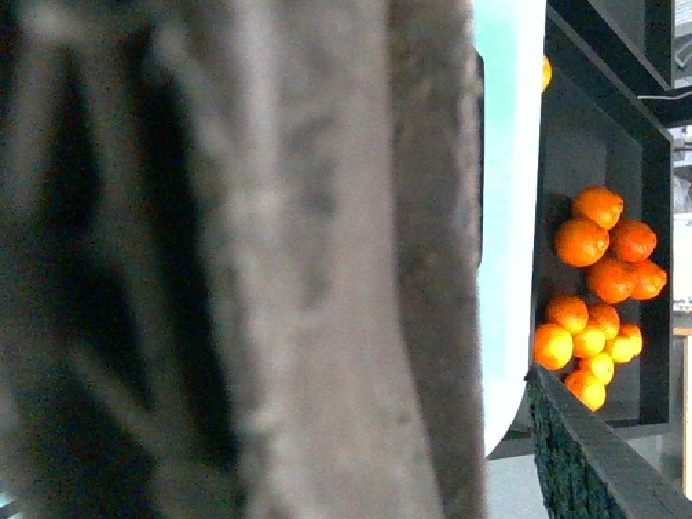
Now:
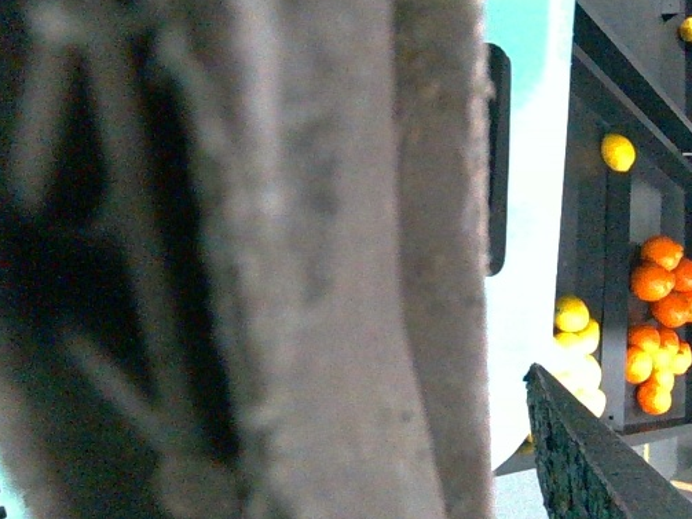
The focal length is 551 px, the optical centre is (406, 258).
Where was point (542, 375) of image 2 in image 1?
on the gripper
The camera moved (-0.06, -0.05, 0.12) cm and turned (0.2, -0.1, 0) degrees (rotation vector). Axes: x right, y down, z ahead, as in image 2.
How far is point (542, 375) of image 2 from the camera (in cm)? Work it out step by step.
In image 1: it moves with the camera, so can't triangulate
Estimated depth ≈ 9.6 cm
